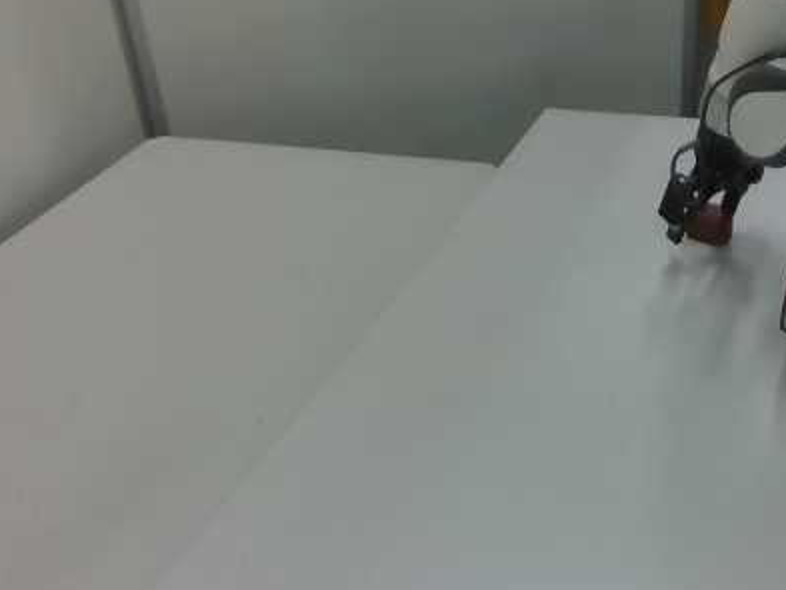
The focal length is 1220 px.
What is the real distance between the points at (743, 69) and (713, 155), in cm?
12.4
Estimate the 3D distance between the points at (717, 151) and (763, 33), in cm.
16.5
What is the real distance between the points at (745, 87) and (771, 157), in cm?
7.5
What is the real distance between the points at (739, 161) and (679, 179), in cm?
7.1
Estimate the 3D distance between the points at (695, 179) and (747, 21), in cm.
21.2
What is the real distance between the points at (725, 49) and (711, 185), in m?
0.185
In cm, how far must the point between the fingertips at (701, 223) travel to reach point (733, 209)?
4.6
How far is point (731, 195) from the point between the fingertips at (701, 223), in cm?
5.1
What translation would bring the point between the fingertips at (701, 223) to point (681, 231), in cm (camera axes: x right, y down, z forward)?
-3.2, 1.7, -3.9
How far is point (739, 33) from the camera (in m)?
1.281
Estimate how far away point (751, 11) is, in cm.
125.9
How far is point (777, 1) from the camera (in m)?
1.239
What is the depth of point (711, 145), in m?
1.403
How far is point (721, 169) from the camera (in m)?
1.418
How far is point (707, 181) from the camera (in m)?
1.442
